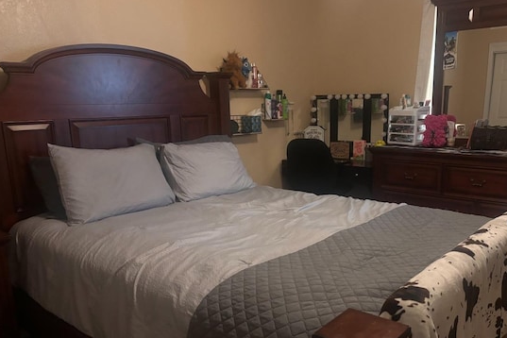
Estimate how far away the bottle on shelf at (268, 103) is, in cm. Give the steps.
Edge pixels: (268, 91), (268, 120)
Real size ≈ 24.5 cm
Size in pixels = 120 − 91 = 29 px
Focal length ≈ 430 px
Distance = focal length × real size ÷ size in pixels = 430 × 24.5 ÷ 29 = 363.3 cm
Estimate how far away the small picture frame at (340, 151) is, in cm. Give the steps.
Edge pixels: (329, 149), (352, 149)
Real size ≈ 20.7 cm
Size in pixels = 352 − 329 = 23 px
Distance = focal length × real size ÷ size in pixels = 430 × 20.7 ÷ 23 = 387.0 cm
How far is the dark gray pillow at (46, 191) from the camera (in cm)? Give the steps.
Edge pixels: (37, 156), (58, 219)
Real size ≈ 33.4 cm
Size in pixels = √((58 − 37)² + (219 − 156)²) = 66 px
Distance = focal length × real size ÷ size in pixels = 430 × 33.4 ÷ 66 = 217.6 cm
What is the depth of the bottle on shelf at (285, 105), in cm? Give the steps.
Edge pixels: (284, 93), (285, 119)
Real size ≈ 23.2 cm
Size in pixels = √((285 − 284)² + (119 − 93)²) = 26 px
Distance = focal length × real size ÷ size in pixels = 430 × 23.2 ÷ 26 = 383.7 cm
